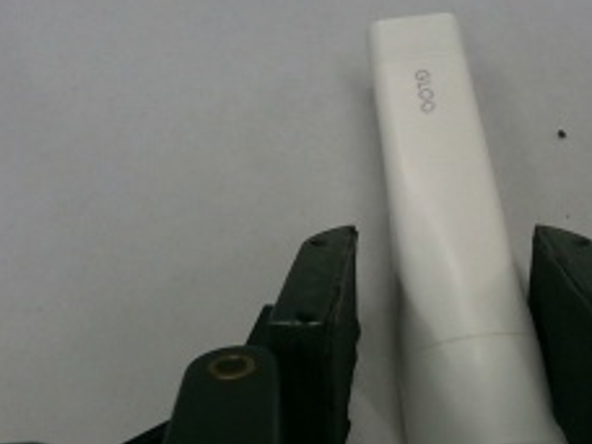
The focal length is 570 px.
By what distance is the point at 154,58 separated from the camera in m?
0.149

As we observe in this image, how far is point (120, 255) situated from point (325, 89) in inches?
2.33

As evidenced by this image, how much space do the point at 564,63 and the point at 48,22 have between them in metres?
0.132

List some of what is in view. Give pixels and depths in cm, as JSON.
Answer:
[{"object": "white tube", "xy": [450, 263], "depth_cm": 7.9}]

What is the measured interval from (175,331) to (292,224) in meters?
0.032

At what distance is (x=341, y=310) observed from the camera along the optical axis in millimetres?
75

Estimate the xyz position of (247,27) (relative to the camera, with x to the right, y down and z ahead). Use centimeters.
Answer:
(-1.2, -5.0, 14.9)

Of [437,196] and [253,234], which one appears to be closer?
[437,196]

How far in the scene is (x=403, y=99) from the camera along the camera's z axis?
97 millimetres

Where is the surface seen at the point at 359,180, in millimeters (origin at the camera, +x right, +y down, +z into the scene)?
(14, -9, 125)

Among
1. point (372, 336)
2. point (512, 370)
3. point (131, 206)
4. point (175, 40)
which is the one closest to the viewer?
point (512, 370)

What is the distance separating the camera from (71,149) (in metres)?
0.140

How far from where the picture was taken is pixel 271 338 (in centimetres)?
7.0

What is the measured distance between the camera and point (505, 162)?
0.121 m

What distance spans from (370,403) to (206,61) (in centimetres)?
9.2

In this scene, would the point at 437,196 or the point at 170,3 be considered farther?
the point at 170,3

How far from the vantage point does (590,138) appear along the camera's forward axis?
4.70 inches

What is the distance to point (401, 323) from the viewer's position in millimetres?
84
